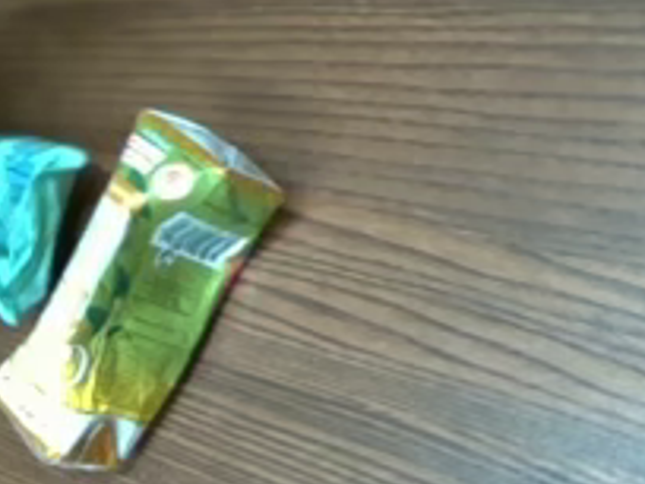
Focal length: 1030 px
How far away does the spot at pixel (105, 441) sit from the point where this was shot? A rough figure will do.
Somewhere near 15 inches.
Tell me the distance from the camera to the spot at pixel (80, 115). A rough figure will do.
Maybe 18 inches.
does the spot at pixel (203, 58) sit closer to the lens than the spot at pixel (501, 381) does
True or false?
False
